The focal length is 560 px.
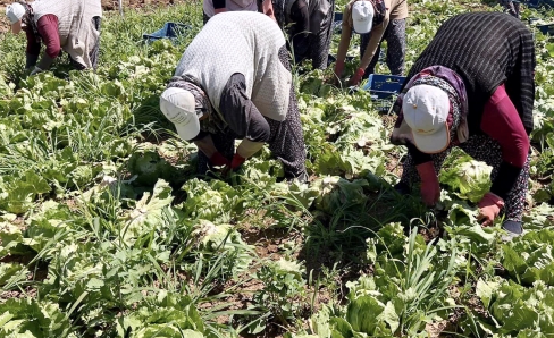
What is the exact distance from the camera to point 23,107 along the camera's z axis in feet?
14.5

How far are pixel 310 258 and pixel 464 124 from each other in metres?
1.03

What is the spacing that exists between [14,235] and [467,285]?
2.20m

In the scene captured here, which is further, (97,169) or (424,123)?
(97,169)

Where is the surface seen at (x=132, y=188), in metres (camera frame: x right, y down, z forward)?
(-0.86, 0.12, 3.38)

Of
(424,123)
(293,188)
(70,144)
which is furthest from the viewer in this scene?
(70,144)

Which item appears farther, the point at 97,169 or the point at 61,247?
the point at 97,169

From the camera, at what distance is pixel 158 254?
8.65 ft

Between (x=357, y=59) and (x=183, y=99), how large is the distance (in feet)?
10.5

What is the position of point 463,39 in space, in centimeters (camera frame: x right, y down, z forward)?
(87, -60, 254)

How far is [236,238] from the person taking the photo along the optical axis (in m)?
2.79

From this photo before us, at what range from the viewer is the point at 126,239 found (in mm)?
2758

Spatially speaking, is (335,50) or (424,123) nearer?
(424,123)

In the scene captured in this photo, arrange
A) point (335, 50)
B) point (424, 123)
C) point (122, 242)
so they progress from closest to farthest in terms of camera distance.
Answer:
1. point (424, 123)
2. point (122, 242)
3. point (335, 50)

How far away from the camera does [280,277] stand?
8.15 feet

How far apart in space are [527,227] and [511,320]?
0.85 metres

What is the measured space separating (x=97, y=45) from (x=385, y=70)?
2.84 metres

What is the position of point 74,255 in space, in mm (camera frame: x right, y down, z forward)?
(-914, 391, 2593)

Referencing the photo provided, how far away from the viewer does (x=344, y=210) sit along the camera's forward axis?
304 centimetres

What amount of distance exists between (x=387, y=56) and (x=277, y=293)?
3.12 m

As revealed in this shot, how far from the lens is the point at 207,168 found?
3418 millimetres

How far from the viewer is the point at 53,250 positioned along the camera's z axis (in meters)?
2.79

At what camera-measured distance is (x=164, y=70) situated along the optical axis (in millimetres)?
5083
